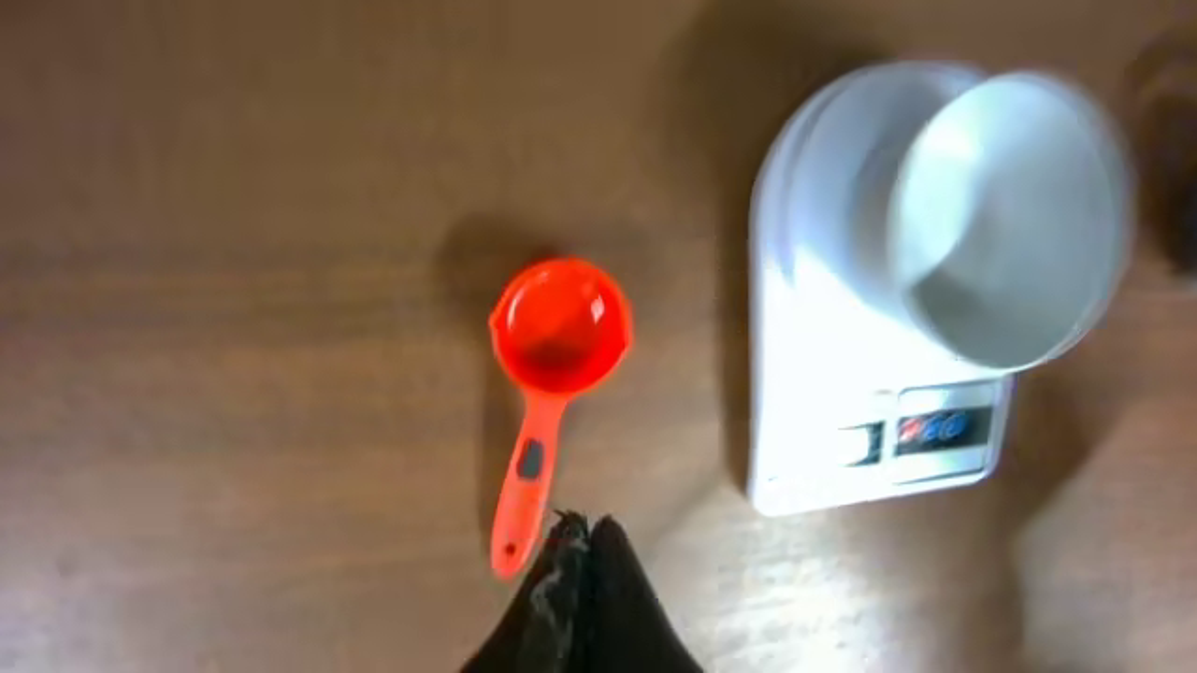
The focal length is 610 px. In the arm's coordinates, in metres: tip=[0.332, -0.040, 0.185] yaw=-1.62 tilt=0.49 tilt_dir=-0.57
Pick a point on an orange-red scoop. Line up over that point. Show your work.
Orange-red scoop: at (563, 311)
Going straight down, the gripper lands at: (490, 393)
Error right in the picture ≈ 0.033 m
Error up in the picture ≈ 0.039 m
Picture right, in the arm's axes = (cos(yaw), sin(yaw)) = (cos(-1.62), sin(-1.62)) = (-0.049, -0.999)
Picture up, in the arm's axes = (-sin(yaw), cos(yaw)) = (0.999, -0.049)
Move = error right × picture right + error up × picture up = 0.033 × (-0.049, -0.999) + 0.039 × (0.999, -0.049) = (0.037, -0.035) m
Goal = tip + move = (0.332, -0.040) + (0.037, -0.035) = (0.369, -0.075) m
Length of the move = √(0.037² + (-0.035)²) = 0.051 m
Already lined up (within 0.02 m)? 0.051 ≥ 0.02, so no
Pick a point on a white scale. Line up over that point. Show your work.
White scale: at (879, 412)
Going straight down, the gripper lands at: (490, 393)
Error right in the picture ≈ 0.199 m
Error up in the picture ≈ -0.011 m
Picture right, in the arm's axes = (cos(yaw), sin(yaw)) = (cos(-1.62), sin(-1.62)) = (-0.049, -0.999)
Picture up, in the arm's axes = (-sin(yaw), cos(yaw)) = (0.999, -0.049)
Move = error right × picture right + error up × picture up = 0.199 × (-0.049, -0.999) + (-0.011) × (0.999, -0.049) = (-0.021, -0.198) m
Goal = tip + move = (0.332, -0.040) + (-0.021, -0.198) = (0.311, -0.238) m
Length of the move = √((-0.021)² + (-0.198)²) = 0.199 m
Already lined up (within 0.02 m)? 0.199 ≥ 0.02, so no
